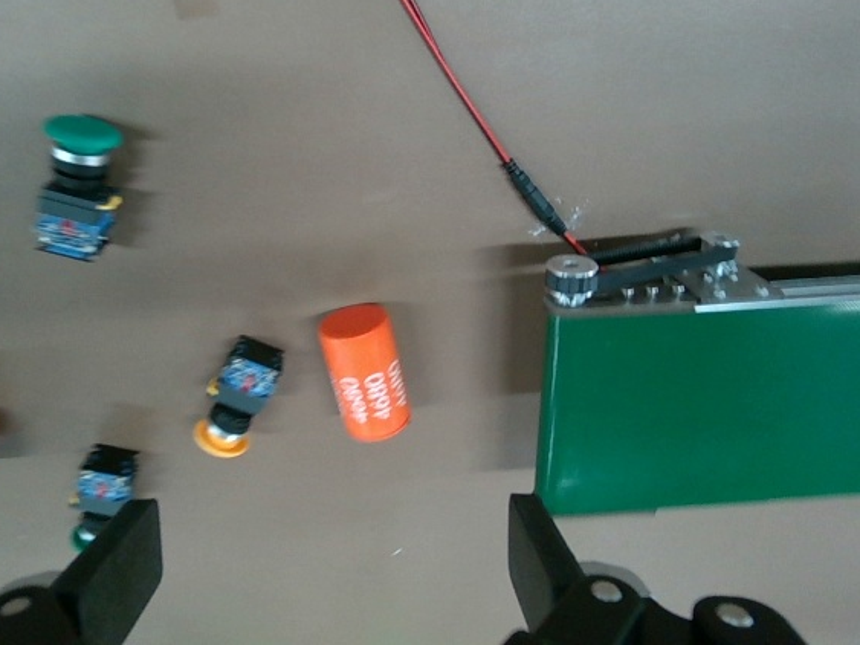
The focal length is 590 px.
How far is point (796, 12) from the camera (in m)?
0.327
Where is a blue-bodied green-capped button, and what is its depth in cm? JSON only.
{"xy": [77, 133], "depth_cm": 32.1}
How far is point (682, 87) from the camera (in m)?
0.342
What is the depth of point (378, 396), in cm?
37.8
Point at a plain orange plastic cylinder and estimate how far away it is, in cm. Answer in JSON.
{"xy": [356, 332], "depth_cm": 36.6}
